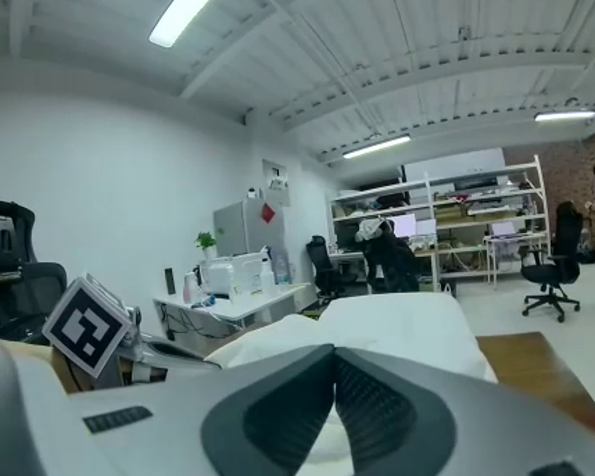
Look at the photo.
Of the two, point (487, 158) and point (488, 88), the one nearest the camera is point (488, 88).
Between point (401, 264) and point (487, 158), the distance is 4.7 m.
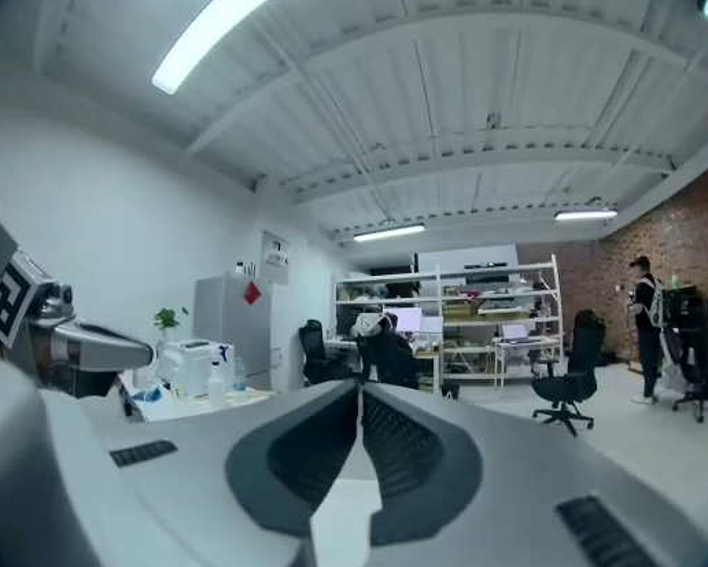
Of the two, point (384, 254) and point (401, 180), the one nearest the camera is point (401, 180).
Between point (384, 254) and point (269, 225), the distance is 2.5 m.
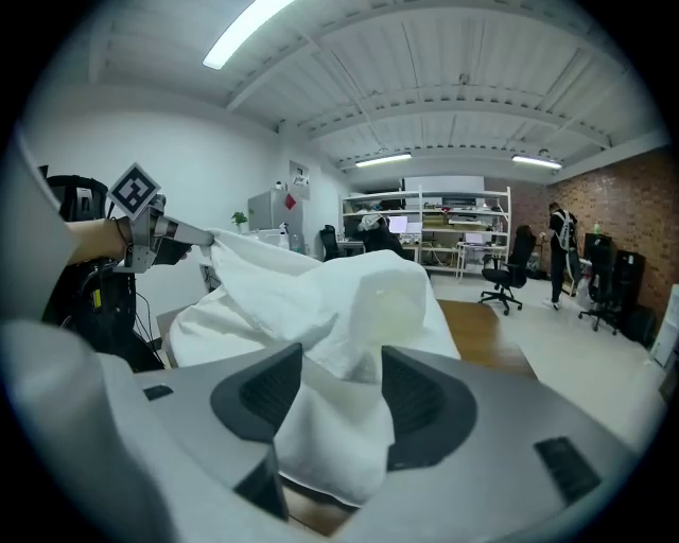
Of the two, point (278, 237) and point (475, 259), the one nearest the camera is point (278, 237).
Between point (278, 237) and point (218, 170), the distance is 1.3 m.
